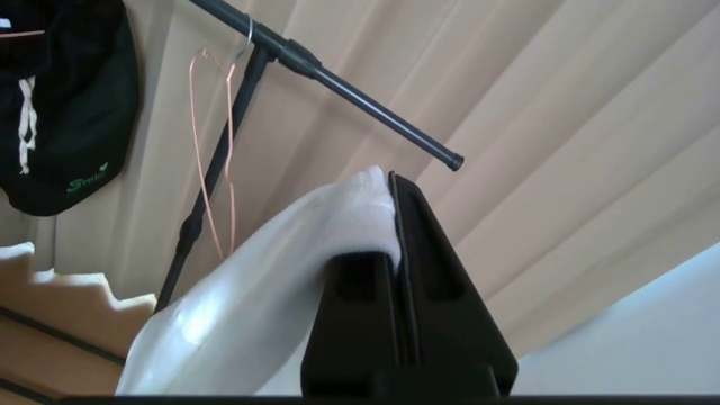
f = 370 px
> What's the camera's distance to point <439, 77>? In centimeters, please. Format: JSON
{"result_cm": 71}
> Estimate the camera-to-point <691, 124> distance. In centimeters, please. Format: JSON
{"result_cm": 69}
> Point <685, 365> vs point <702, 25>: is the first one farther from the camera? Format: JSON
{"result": true}
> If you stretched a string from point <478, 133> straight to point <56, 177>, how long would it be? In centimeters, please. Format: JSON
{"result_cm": 82}
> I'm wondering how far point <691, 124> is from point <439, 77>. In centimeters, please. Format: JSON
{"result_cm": 49}
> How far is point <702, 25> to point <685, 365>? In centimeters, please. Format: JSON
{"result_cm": 66}
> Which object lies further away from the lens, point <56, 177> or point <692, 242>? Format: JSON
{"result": "point <692, 242>"}
